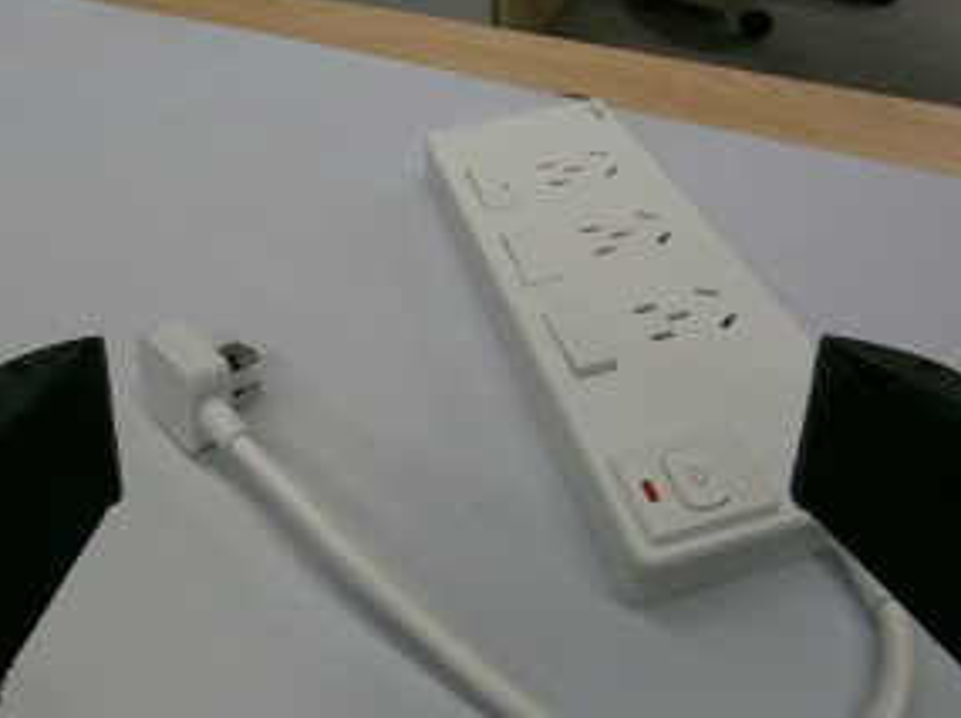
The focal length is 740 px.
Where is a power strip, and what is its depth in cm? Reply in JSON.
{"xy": [659, 348], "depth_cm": 23.5}
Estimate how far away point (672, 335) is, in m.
0.239
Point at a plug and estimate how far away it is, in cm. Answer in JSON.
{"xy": [190, 372], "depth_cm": 23.2}
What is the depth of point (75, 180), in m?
0.379
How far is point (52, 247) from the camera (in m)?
0.342
